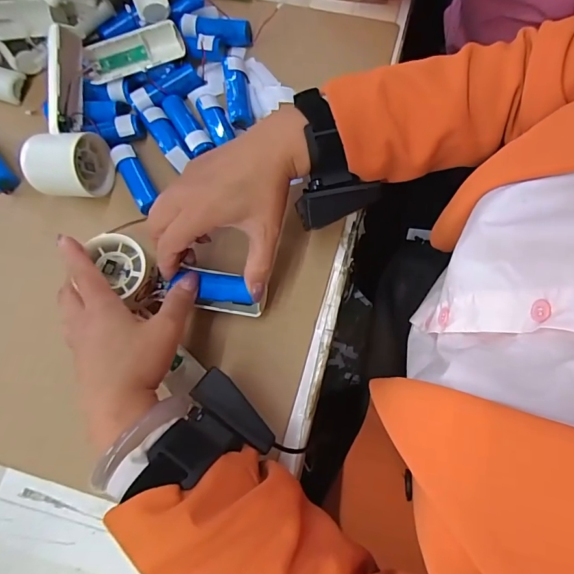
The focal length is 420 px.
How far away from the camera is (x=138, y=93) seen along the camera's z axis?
432 millimetres

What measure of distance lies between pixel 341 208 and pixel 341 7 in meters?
0.256

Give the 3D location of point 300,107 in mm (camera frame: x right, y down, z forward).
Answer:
(12, -140, 323)

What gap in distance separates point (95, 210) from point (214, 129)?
0.144 metres

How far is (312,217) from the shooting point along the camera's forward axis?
340mm

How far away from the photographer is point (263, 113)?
424 millimetres

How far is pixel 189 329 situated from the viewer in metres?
0.383

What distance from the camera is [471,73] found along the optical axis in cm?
29.8

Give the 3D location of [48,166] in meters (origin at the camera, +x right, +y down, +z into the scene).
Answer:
(-0.210, -0.110, 0.408)

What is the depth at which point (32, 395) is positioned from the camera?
1.363 feet

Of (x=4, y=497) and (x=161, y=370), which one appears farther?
(x=4, y=497)

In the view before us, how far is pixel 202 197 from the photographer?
0.319 m

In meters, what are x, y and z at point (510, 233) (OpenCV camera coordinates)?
(0.119, -0.029, 0.208)

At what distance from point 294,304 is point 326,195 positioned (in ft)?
0.334

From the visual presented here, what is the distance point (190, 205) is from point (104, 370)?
0.126 metres

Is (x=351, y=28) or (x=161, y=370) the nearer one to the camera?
(x=161, y=370)

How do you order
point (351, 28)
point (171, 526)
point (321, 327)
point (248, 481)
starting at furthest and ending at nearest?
point (351, 28), point (321, 327), point (248, 481), point (171, 526)

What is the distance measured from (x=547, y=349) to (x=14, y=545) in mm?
428

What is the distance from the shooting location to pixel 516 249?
207mm

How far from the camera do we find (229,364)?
0.378 metres

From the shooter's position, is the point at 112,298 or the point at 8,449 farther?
the point at 8,449

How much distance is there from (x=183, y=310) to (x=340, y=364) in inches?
30.86

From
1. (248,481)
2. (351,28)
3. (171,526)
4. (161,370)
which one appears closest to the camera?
(171,526)
